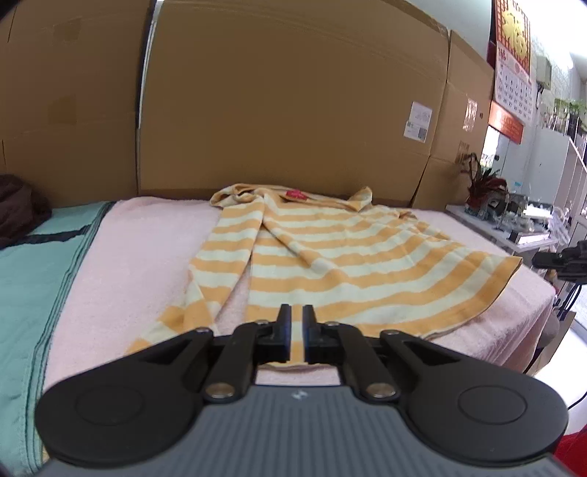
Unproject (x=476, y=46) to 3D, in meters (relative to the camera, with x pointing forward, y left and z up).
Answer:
(0.570, -0.563, 0.641)

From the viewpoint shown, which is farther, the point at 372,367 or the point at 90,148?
the point at 90,148

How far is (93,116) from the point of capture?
1.141ft

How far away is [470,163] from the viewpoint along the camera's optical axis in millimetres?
701

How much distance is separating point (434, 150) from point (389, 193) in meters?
0.181

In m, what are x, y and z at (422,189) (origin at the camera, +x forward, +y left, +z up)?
(0.689, -0.328, 0.153)

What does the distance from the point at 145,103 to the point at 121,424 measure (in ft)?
1.587

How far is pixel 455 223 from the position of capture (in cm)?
63.4

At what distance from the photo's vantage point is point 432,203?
73.9 cm

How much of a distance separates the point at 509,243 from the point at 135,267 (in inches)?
31.71

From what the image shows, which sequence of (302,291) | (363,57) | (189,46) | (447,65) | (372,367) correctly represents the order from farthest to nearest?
(447,65), (363,57), (189,46), (302,291), (372,367)

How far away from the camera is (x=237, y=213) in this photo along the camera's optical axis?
1.412ft

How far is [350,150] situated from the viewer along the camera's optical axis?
1.818 feet

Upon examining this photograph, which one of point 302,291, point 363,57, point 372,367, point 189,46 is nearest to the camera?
point 372,367

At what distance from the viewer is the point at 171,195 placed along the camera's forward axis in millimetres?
471

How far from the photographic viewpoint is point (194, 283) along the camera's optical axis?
0.242 m

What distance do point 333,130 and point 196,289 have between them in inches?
16.60

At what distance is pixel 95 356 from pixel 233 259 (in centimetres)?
19.3

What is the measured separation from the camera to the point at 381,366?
71 mm

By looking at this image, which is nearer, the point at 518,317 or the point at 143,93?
the point at 518,317

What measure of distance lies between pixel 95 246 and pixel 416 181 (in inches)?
28.01

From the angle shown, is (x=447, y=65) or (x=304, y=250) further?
(x=447, y=65)

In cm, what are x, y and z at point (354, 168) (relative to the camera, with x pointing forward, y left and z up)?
(58.0, -11.6, 16.9)
